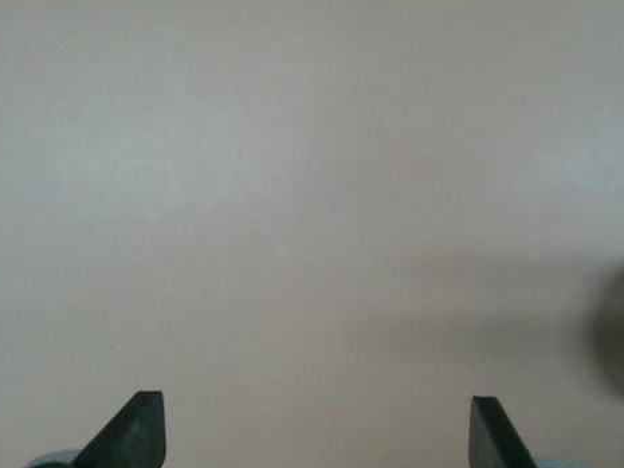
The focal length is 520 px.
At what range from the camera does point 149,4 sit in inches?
23.21

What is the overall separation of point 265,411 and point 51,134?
0.40m

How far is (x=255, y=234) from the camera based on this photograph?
59.6 centimetres

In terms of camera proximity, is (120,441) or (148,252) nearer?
(120,441)

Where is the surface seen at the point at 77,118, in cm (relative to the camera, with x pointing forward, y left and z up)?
(60.1, 26.3, 13.0)

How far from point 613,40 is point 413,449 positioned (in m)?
0.52

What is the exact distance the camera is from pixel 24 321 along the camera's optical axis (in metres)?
0.62

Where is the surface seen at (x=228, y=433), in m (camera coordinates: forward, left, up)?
(0.610, 0.095, -0.231)

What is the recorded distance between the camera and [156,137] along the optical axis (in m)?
0.60

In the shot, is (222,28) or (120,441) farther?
(222,28)

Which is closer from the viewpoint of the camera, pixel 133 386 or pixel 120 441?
pixel 120 441

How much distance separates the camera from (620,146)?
1.865 ft

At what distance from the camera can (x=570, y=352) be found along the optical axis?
58.3cm

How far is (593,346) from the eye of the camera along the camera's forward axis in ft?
1.91

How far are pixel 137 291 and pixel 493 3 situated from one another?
51.9 centimetres

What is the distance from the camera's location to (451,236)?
0.58 metres

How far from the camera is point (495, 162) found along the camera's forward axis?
0.58 meters

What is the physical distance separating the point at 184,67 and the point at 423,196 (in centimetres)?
30.5

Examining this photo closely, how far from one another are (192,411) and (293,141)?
0.33m

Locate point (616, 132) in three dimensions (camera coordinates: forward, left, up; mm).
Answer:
(568, -349, 117)

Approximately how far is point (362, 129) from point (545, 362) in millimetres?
342
